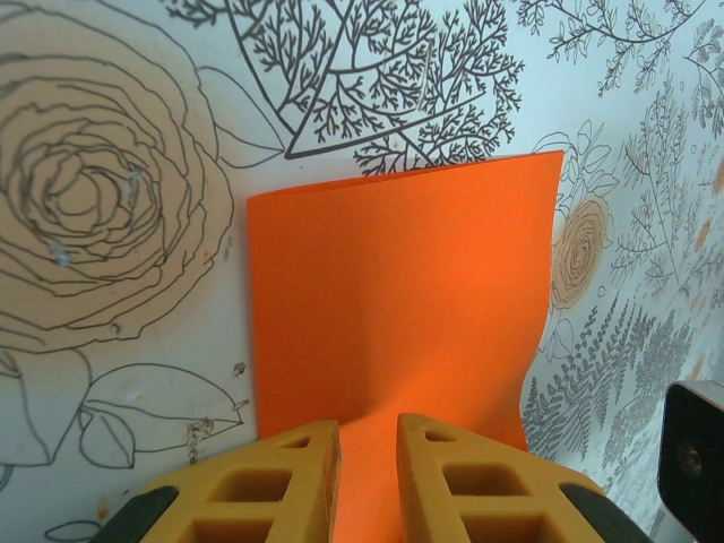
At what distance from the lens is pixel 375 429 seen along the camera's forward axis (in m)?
0.102

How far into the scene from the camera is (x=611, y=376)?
22.2 centimetres

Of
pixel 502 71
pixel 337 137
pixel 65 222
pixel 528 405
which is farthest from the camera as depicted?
pixel 528 405

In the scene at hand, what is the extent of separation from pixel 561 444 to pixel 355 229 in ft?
0.575

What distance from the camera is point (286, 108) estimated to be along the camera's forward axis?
0.215 feet

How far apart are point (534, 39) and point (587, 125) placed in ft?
0.132

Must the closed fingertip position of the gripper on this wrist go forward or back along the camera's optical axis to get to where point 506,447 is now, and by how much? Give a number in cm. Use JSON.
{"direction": "back", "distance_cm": 1.9}

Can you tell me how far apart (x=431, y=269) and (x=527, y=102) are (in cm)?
4.7

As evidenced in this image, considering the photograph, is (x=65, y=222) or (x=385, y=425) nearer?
(x=65, y=222)

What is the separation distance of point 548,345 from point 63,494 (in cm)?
14.4

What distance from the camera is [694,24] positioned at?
15.9cm

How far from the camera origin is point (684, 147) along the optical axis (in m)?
0.194

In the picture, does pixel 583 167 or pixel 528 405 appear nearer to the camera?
pixel 583 167

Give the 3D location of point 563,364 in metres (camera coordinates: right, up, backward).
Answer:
(0.080, -0.036, -0.172)

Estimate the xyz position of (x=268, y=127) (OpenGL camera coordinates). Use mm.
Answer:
(-13, 21, -64)

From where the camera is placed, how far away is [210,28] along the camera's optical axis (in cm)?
5.5

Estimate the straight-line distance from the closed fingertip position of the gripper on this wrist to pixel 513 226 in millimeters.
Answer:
63

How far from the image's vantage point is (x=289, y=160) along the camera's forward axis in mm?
68

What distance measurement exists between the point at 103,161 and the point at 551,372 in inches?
6.38

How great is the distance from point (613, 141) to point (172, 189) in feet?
0.462

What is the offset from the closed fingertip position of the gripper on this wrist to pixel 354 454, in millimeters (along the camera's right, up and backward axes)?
(-2, -6, -6)

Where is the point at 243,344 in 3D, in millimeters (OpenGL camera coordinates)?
(-18, -12, -73)

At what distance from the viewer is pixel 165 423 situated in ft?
0.221

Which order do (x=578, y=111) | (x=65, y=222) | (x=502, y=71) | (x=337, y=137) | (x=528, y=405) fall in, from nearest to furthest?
(x=65, y=222) < (x=337, y=137) < (x=502, y=71) < (x=578, y=111) < (x=528, y=405)

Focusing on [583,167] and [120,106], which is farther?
[583,167]

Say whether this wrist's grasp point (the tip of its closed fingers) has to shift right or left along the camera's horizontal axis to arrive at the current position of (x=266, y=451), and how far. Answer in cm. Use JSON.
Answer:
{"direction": "left", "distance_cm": 1.7}

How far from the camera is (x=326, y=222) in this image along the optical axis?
7.5 cm
